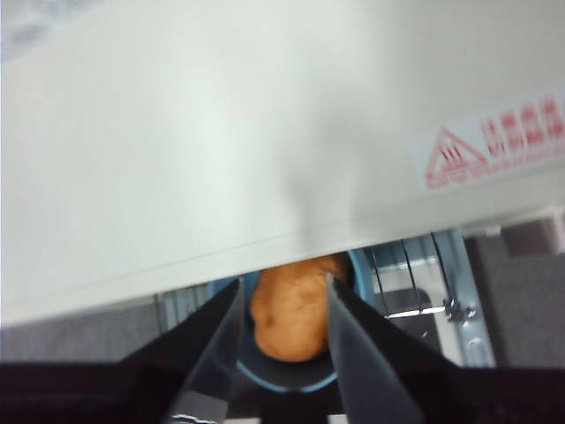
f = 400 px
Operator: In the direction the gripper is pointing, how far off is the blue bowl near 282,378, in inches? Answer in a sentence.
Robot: Projected onto the approach axis, the distance from the fingertips to the blue bowl near 282,378 comes to 3.2 inches.
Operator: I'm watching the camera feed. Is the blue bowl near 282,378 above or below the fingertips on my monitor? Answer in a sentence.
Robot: The blue bowl near 282,378 appears below the fingertips in the picture.
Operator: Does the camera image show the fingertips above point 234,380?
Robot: Yes.
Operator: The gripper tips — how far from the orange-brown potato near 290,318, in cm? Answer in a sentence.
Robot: The separation between the fingertips and the orange-brown potato near 290,318 measures 12.1 centimeters.
